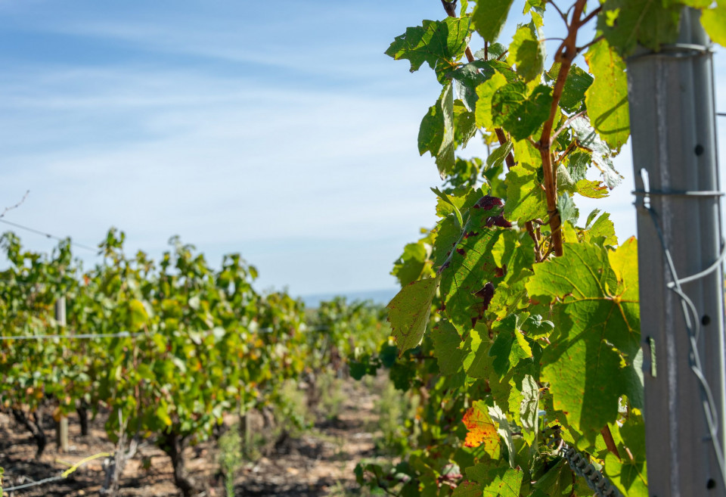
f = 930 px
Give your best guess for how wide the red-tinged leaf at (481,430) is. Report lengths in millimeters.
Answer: I'd put it at 39 millimeters.
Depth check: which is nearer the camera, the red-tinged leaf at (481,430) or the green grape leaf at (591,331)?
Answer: Going with the green grape leaf.
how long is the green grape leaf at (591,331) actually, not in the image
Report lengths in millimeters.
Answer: About 162 millimeters, I think.
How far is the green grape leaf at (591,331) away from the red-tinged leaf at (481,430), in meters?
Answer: About 0.283 meters.
